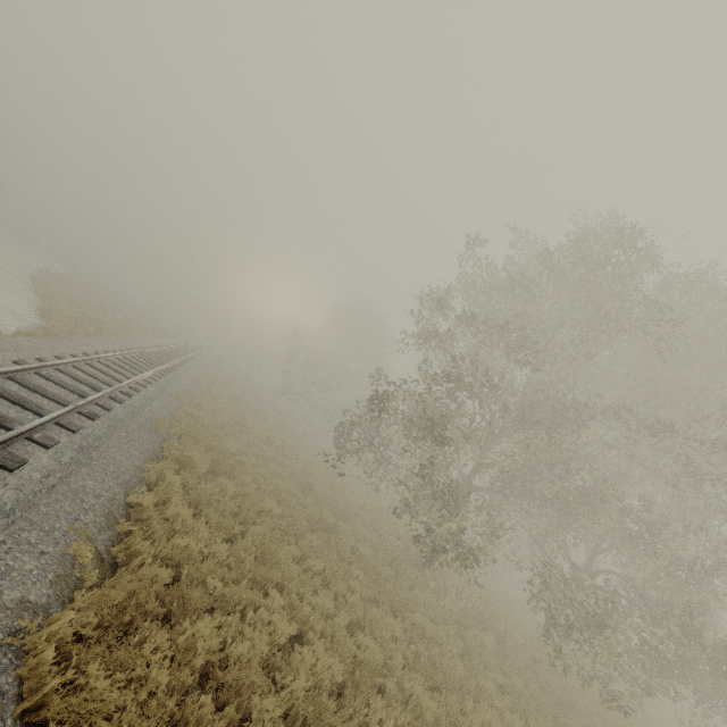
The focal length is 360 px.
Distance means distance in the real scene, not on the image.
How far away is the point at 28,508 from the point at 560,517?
1654cm

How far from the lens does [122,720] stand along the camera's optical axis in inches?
146

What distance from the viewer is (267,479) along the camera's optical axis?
14.7 meters

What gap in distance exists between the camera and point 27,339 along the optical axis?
40.3 ft

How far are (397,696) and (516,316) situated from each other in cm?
1186

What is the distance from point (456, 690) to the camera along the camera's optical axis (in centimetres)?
795

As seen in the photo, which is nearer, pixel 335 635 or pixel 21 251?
pixel 335 635

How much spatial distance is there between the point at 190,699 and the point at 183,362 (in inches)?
1067

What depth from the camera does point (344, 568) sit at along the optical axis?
33.9 feet

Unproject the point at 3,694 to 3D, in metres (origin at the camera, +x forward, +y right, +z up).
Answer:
(3.29, -3.26, -3.00)

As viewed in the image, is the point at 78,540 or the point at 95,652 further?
the point at 78,540

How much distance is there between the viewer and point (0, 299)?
17.4 m

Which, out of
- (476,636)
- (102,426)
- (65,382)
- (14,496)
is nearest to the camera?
(14,496)

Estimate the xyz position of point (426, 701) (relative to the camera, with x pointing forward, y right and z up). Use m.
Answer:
(6.64, 1.15, -6.17)

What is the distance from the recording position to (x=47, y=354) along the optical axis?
1140 cm

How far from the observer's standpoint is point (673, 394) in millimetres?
13297

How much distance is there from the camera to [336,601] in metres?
9.17

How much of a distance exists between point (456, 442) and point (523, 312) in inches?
246

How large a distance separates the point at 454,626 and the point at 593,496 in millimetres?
8416

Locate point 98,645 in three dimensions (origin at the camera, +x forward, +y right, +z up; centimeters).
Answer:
(425, -310, -330)

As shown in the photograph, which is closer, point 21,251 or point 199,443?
point 199,443

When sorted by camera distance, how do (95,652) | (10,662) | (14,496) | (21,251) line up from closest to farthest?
(10,662)
(95,652)
(14,496)
(21,251)
